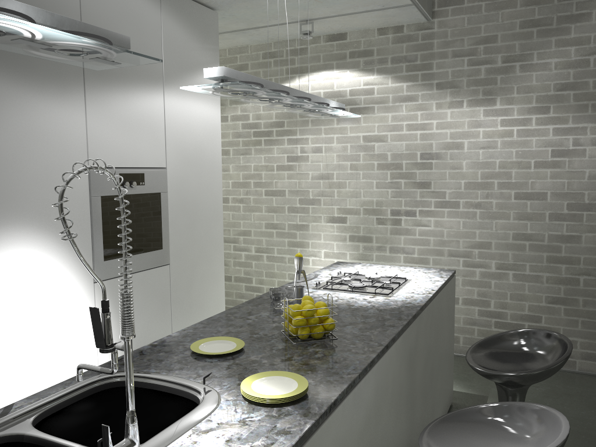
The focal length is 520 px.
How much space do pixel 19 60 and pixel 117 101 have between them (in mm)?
680

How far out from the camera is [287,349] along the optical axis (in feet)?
6.77

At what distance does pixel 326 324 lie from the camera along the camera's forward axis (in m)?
2.18

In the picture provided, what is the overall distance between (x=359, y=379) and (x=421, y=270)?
1.93 meters

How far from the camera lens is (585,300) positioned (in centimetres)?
422

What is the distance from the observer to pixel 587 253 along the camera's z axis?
4.18m

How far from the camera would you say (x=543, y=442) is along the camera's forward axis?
159 centimetres

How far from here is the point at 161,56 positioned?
11.9ft

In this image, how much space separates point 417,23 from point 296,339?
3480mm

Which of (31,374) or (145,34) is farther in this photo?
(145,34)

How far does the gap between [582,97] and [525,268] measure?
4.77 ft

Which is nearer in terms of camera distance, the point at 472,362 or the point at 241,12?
the point at 472,362

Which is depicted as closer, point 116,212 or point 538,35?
point 116,212

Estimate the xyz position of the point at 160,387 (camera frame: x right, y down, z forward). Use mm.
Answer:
(-471, 563, 1768)

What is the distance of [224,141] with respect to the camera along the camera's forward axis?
560cm

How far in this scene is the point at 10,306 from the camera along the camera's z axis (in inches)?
105

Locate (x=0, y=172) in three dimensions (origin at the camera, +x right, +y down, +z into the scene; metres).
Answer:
(-1.49, -0.25, 2.58)

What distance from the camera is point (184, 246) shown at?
3923 mm

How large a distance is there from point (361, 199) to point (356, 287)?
2.07 m

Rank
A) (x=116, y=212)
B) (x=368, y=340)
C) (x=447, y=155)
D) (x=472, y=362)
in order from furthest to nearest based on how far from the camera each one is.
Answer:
1. (x=447, y=155)
2. (x=116, y=212)
3. (x=472, y=362)
4. (x=368, y=340)

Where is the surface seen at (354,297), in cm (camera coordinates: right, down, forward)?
(32, 41, 291)

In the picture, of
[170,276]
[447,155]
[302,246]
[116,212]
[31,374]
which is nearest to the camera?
[31,374]

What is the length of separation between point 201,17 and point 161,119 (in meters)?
0.97
